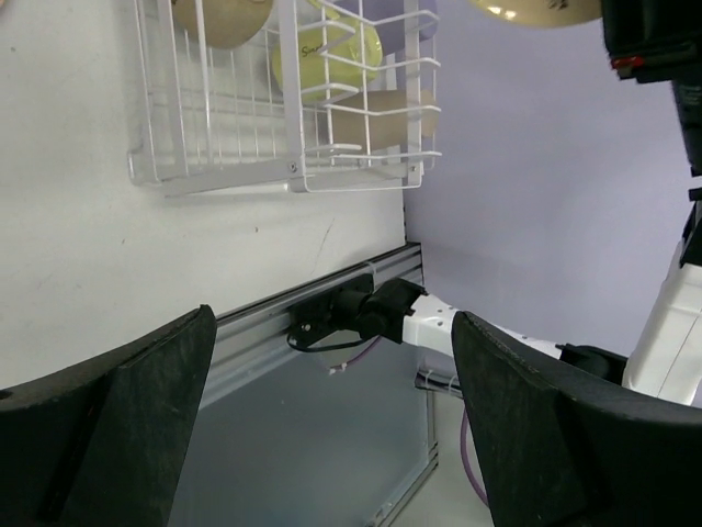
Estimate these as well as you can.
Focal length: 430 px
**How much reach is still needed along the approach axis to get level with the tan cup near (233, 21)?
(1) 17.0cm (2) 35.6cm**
2

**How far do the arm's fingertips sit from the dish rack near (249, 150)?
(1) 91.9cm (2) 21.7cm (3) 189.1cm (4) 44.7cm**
4

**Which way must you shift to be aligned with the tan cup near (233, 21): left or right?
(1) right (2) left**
2

